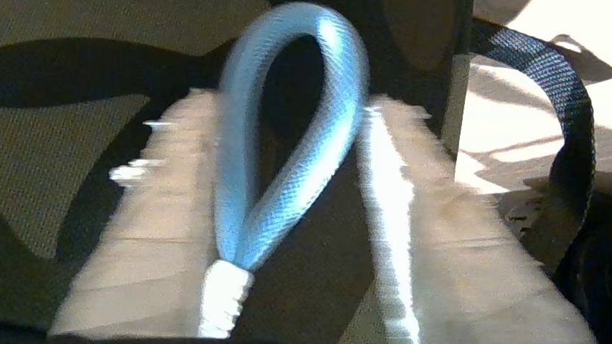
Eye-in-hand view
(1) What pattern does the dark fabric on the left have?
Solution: Camouflage-like dark patches
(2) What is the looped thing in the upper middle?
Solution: A blue cord loop
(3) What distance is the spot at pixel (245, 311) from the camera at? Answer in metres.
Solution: 0.134 m
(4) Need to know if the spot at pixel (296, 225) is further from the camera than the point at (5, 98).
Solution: Yes
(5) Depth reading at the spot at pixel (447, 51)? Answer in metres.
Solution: 0.171 m
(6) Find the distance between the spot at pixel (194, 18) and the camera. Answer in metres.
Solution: 0.137 m
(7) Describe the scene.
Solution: A light blue cord loop with a white lower end is seen close up between two blurry, pale gripper fingers. Behind it is dark fabric with black and olive-brown patches. On the right, a dark woven strap curves across a bright, sunlit area with shadows.
